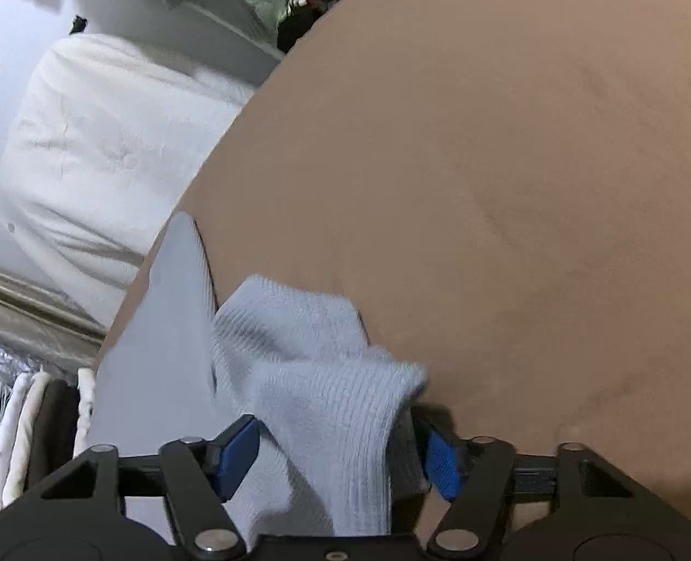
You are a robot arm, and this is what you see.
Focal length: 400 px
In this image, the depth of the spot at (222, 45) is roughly 0.94 meters.
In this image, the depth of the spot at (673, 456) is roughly 0.06 meters.
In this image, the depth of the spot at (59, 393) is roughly 0.67 meters.
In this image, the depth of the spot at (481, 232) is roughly 0.14 meters.
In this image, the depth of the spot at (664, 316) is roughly 0.08 meters.
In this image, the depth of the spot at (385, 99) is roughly 0.25 meters.
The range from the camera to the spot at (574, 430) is 0.09 meters.
